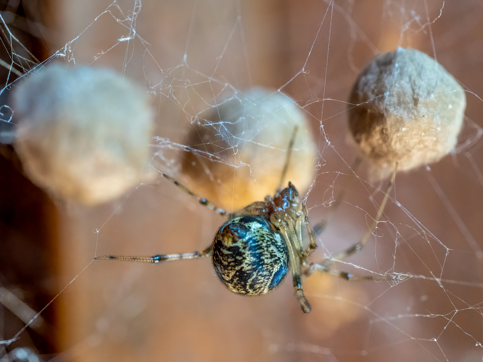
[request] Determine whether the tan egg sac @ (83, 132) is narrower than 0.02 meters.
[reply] Yes.
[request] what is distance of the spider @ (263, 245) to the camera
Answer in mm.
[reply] 20 millimeters.
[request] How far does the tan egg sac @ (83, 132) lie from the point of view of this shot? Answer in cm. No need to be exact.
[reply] 2 centimeters.
